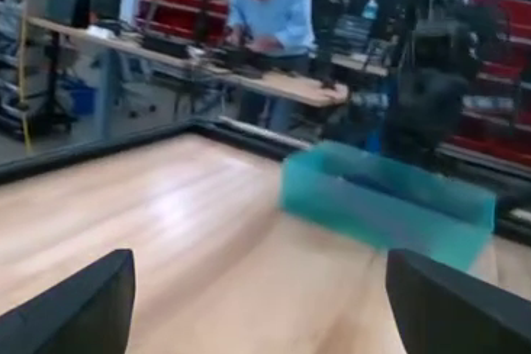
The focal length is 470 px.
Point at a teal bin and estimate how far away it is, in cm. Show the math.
Position in the image: (401, 208)
Edges: (283, 171), (489, 237)
Apparent size = √((489 - 283)² + (237 - 171)²) = 216 px
Actual size ≈ 24.3 cm
Depth = focal length · actual size / apparent size = 470 · 24.3 / 216 = 52.9 cm
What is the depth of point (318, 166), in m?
0.744
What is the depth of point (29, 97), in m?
3.089
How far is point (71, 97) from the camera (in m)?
3.480
